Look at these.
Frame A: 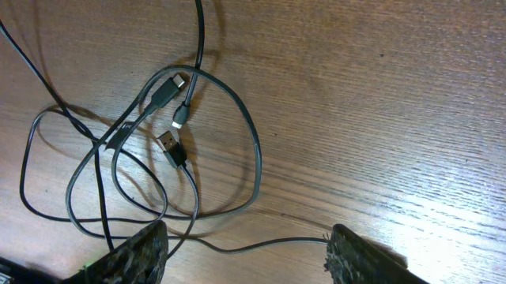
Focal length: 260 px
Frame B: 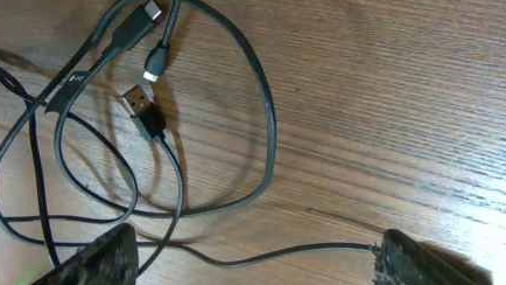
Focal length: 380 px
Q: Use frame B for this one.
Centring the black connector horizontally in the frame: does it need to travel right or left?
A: right
